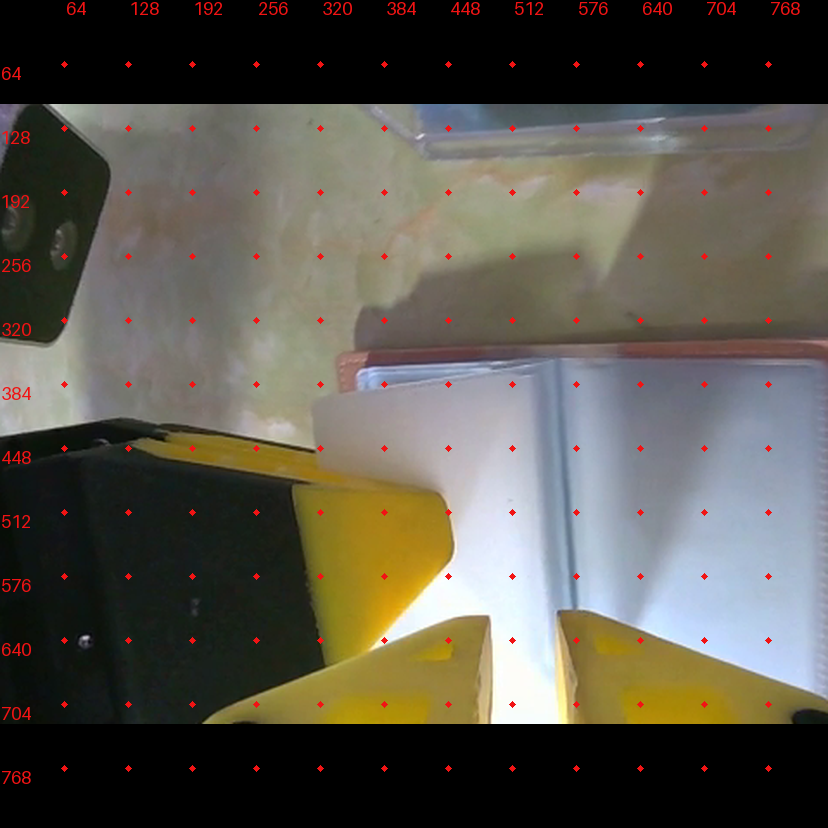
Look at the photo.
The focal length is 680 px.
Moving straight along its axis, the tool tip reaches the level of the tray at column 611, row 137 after 9.8 centimetres.
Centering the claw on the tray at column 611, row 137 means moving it 2.2 centimetres right and 5.8 centimetres up.
